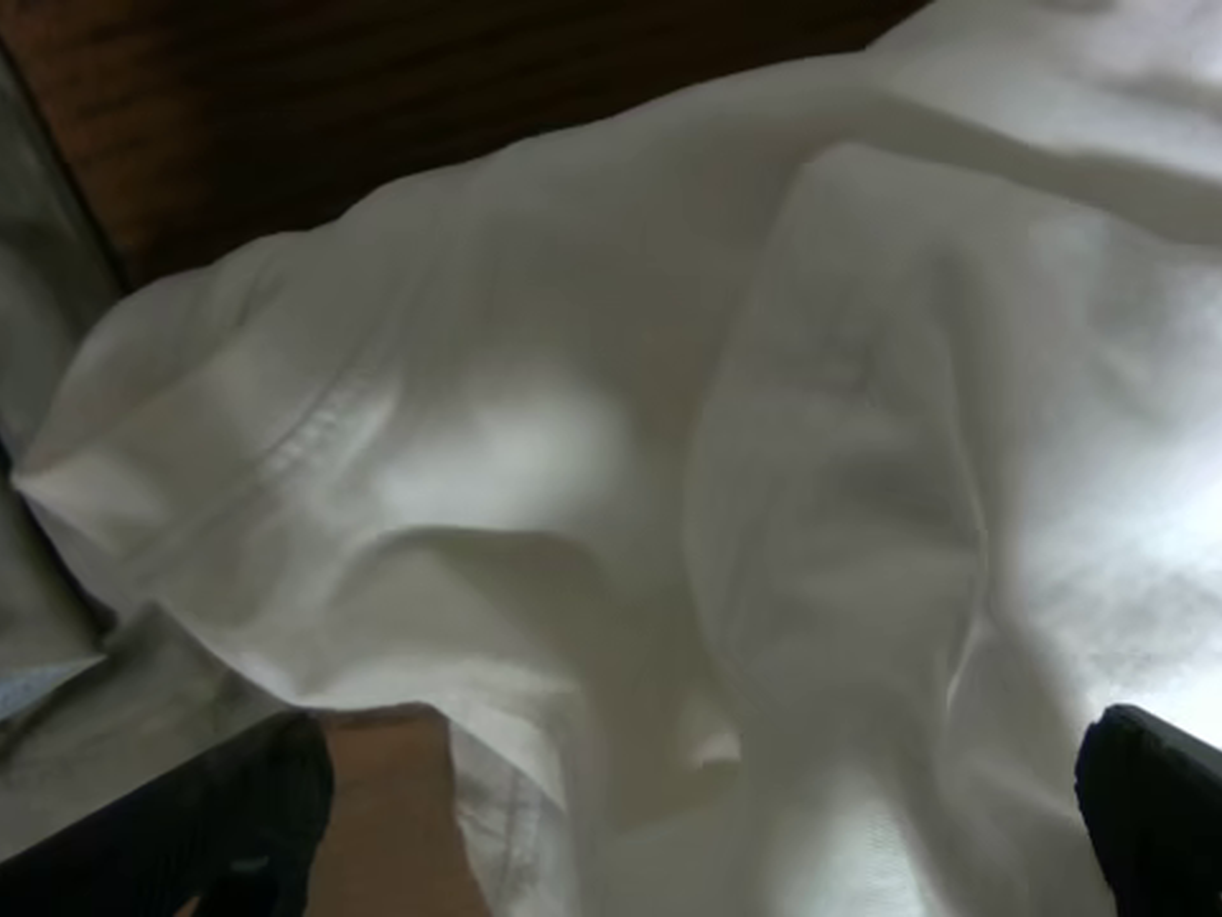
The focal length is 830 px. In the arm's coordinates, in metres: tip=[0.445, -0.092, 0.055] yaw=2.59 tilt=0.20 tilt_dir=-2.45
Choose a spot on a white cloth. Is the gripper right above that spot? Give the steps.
White cloth: pixel (813, 429)
Where the gripper would land: (686, 578)
Offset right in the picture ≈ 0.021 m
Offset up in the picture ≈ 0.026 m
Picture right, in the arm's axes = (cos(yaw), sin(yaw)) = (cos(2.59), sin(2.59)) = (-0.852, 0.524)
Picture up, in the arm's axes = (-sin(yaw), cos(yaw)) = (-0.524, -0.852)
Move = offset right × picture right + offset up × picture up = 0.021 × (-0.852, 0.524) + 0.026 × (-0.524, -0.852) = (-0.032, -0.011) m
New position = tip + move = (0.445, -0.092) + (-0.032, -0.011) = (0.413, -0.103) m
Length of the move = √((-0.032)² + (-0.011)²) = 0.034 m
Lined up (within 0.02 m)? 0.034 ≥ 0.02, so no
